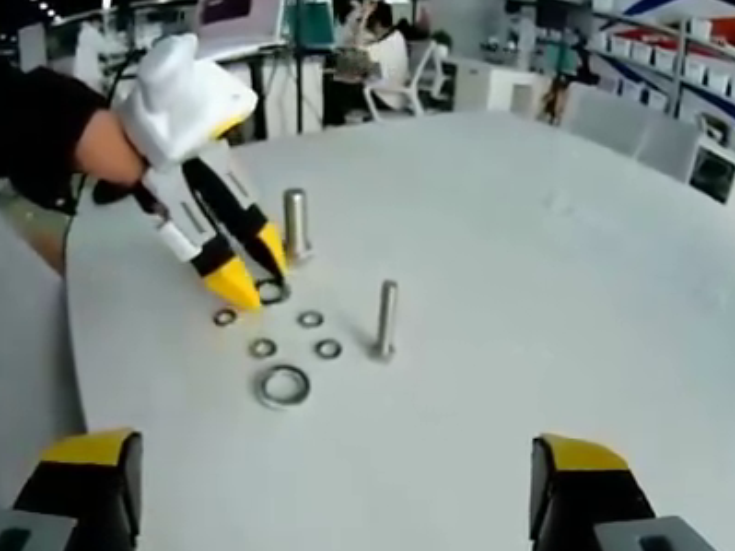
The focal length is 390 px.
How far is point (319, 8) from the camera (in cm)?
153.3
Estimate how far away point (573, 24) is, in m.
2.835
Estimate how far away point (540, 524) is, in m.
0.061
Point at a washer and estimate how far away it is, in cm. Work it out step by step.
Pixel: (280, 386)
Edges: (255, 386), (310, 386)
Size in the image = 310 - 255 = 55 px
True size ≈ 3.5 cm
Depth = focal length · true size / size in the image = 390 · 3.5 / 55 = 24.8 cm
